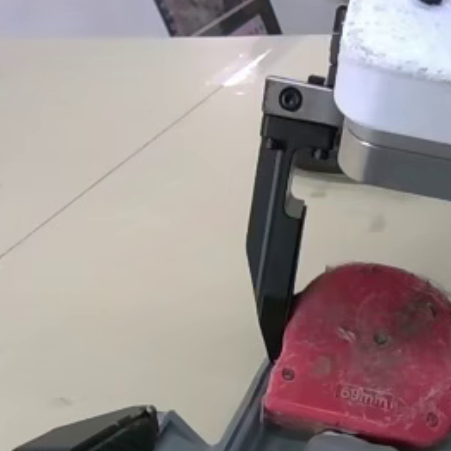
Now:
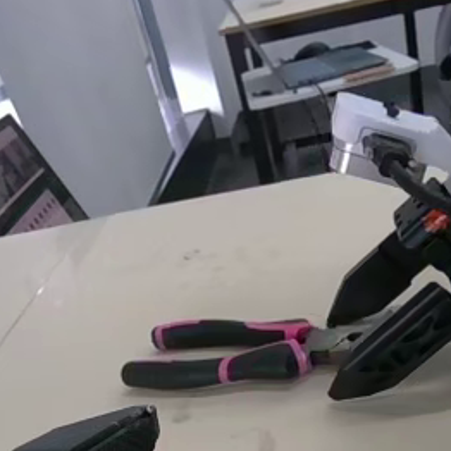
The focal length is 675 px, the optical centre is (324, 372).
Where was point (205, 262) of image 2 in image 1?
hidden
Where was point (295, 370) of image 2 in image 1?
hidden
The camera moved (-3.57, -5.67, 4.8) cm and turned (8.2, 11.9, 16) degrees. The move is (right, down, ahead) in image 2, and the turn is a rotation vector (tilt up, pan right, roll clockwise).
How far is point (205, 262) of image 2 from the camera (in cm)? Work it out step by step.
Same point in image 1: hidden, so can't triangulate
Depth ≈ 51.3 cm
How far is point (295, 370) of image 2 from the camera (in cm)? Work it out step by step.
Same point in image 1: hidden, so can't triangulate
Depth ≈ 35.4 cm
